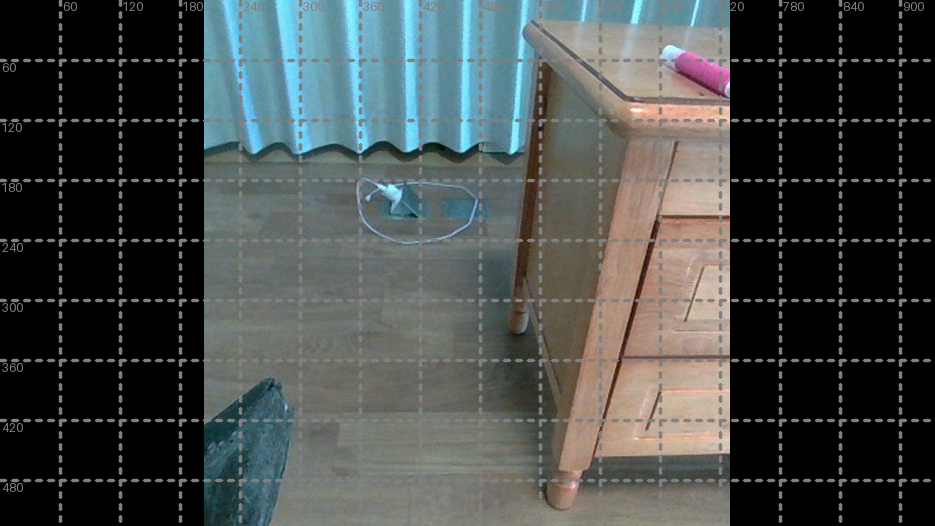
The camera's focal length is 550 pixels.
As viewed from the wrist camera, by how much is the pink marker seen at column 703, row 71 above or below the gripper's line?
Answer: In the gripper's frame, the pink marker seen at column 703, row 71 sits relative to its pointing line, up or down, at 0.6 cm up.
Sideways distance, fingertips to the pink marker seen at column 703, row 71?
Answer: Seen from the wrist camera, the pink marker seen at column 703, row 71 is offset from the fingertips by 18.7 cm right.
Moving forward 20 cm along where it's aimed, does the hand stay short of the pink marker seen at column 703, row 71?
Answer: yes
